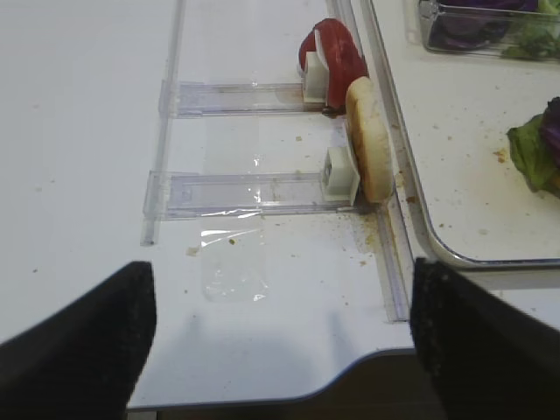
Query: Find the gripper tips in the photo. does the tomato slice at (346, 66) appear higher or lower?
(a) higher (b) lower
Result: (a)
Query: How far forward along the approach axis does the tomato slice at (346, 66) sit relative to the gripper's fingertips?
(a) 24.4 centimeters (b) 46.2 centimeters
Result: (a)
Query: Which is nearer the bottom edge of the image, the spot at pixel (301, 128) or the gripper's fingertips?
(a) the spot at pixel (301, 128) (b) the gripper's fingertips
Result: (b)
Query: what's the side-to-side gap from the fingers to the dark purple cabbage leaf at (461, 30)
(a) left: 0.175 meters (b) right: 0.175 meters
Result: (b)
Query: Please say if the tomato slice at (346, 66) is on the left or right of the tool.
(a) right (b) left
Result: (a)
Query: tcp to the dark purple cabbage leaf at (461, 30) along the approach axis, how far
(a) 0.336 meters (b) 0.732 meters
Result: (a)
